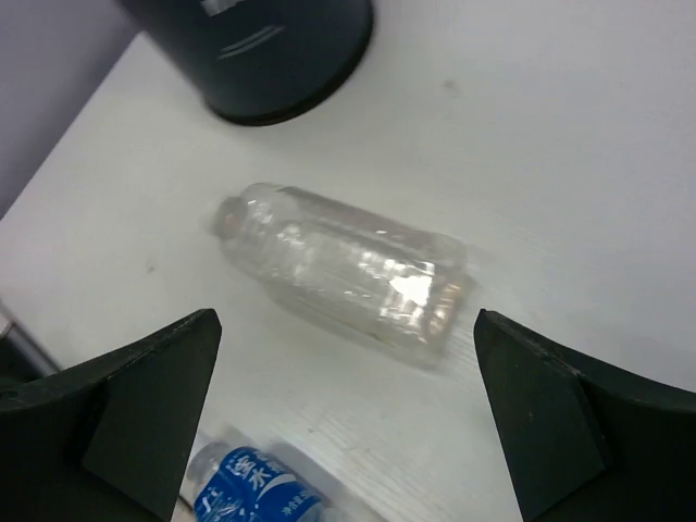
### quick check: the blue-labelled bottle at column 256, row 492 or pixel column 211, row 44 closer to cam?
The blue-labelled bottle at column 256, row 492.

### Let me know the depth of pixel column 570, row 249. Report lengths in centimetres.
31.9 centimetres.

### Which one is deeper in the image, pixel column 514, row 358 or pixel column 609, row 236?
Pixel column 609, row 236.

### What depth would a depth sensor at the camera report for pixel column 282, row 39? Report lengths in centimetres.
38.2 centimetres.

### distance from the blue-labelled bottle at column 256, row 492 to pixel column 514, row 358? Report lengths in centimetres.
23.6 centimetres.

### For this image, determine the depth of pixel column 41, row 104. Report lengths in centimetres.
58.6 centimetres.

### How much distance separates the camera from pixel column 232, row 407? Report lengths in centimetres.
36.6 centimetres.

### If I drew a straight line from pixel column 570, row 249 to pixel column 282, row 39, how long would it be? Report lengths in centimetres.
30.1 centimetres.

